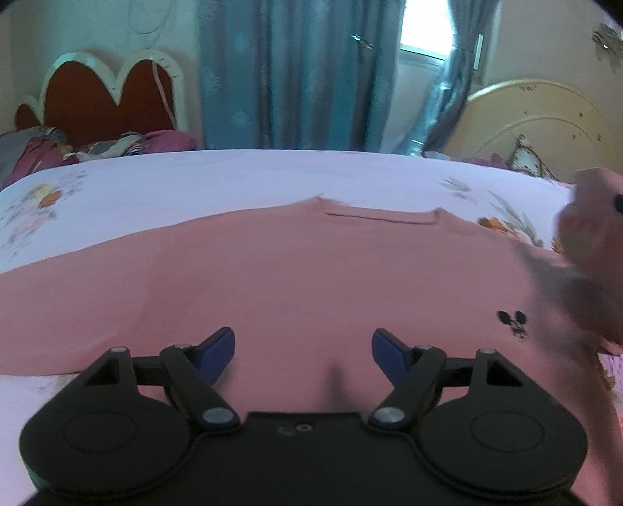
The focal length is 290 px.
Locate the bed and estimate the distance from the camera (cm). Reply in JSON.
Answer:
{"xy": [194, 175], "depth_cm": 44.4}

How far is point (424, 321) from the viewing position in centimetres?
25.4

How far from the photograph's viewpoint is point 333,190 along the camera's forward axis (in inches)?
16.40

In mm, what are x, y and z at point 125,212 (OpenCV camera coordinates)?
(-261, -77, 369)

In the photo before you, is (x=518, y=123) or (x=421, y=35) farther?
(x=518, y=123)

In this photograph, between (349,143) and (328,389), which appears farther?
(349,143)

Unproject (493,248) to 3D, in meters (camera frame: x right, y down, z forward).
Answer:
(0.268, -0.022, 0.338)

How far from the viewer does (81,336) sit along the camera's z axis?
0.711 feet

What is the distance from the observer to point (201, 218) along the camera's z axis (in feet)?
1.165

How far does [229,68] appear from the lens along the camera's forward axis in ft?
3.321

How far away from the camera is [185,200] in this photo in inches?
15.38

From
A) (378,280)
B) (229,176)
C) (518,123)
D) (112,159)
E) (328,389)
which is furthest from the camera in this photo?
(518,123)

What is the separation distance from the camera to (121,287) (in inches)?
10.42

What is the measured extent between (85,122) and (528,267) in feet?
6.110

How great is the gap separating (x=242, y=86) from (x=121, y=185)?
904mm

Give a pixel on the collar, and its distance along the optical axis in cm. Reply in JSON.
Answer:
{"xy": [380, 217], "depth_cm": 37.1}

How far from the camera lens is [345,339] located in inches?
9.40

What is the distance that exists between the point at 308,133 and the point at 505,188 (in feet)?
3.173

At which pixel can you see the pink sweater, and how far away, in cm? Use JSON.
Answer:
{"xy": [272, 279], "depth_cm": 28.5}

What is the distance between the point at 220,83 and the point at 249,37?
250 mm
